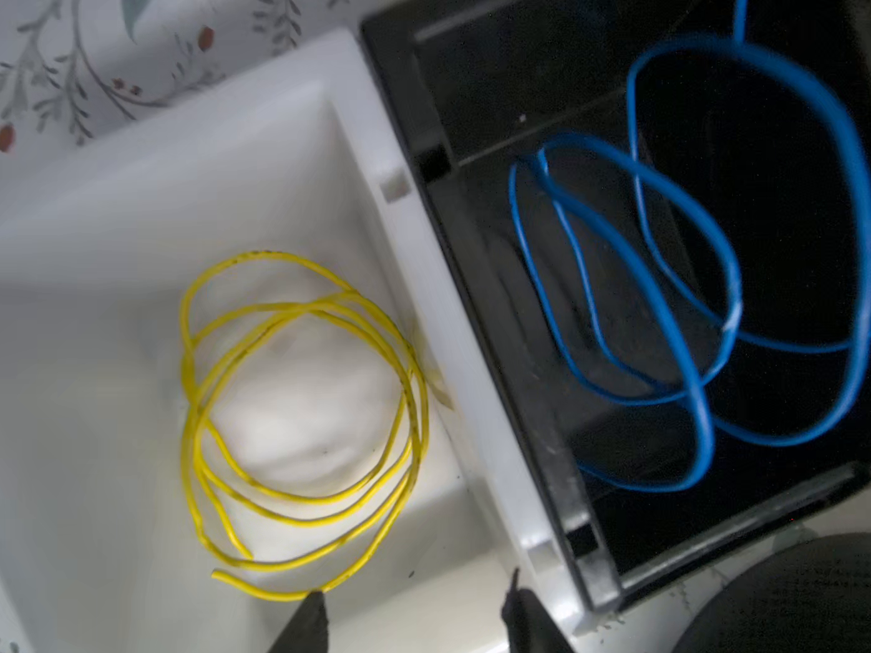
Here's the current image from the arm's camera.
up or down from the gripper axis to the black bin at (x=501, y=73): up
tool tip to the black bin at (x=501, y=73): 13.7 cm
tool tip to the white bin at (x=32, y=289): 12.9 cm
